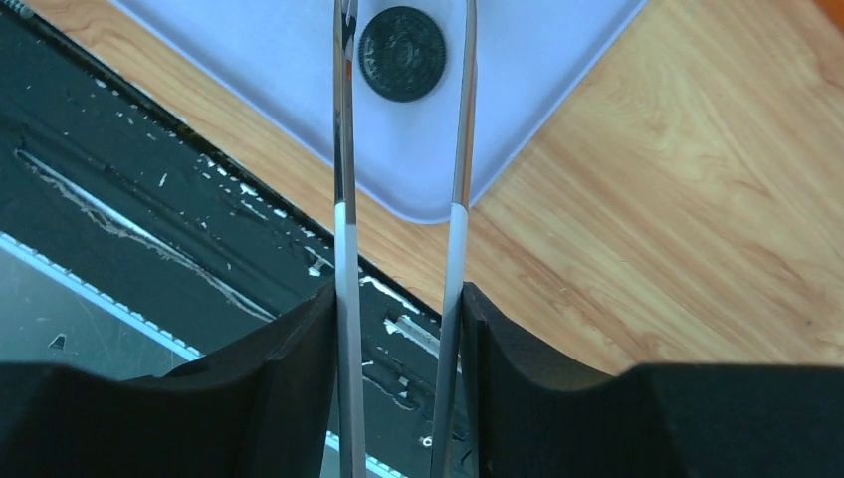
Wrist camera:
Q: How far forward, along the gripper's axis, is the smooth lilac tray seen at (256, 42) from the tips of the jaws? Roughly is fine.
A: 145 mm
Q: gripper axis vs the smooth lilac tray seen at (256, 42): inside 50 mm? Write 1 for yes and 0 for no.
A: 0
